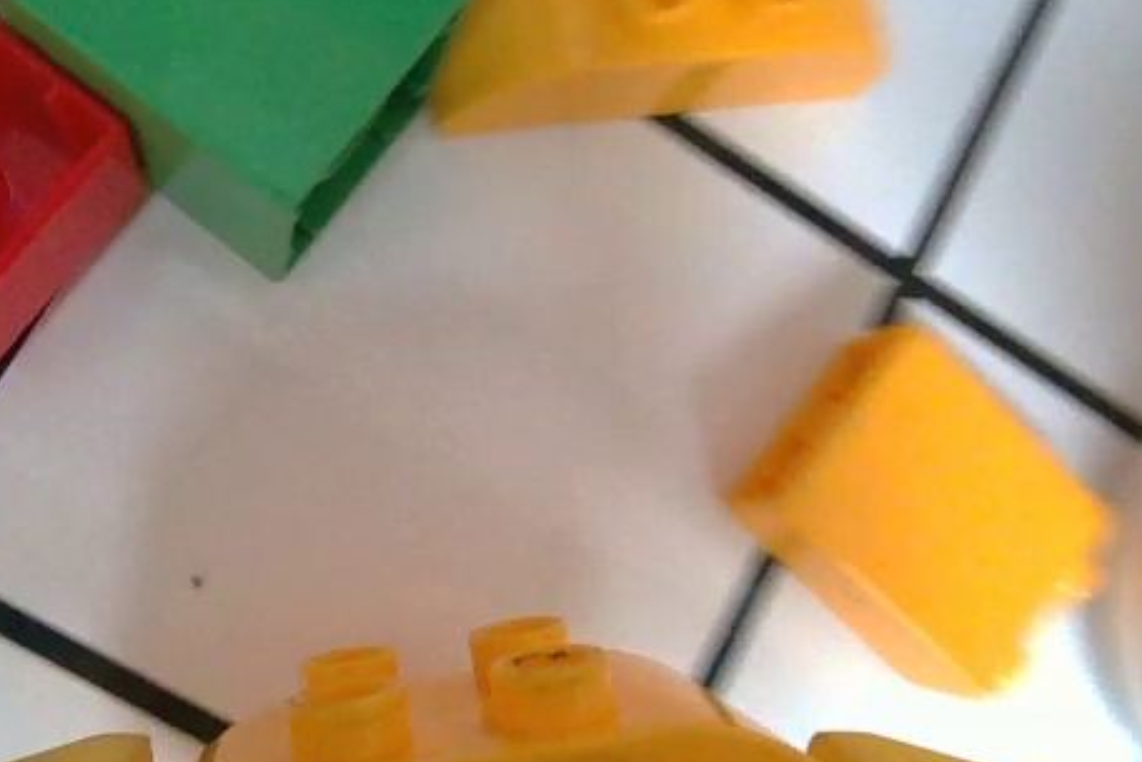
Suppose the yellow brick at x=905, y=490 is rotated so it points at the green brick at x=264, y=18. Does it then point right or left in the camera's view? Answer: left
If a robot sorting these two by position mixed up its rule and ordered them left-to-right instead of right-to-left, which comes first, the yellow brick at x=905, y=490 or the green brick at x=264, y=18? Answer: the green brick
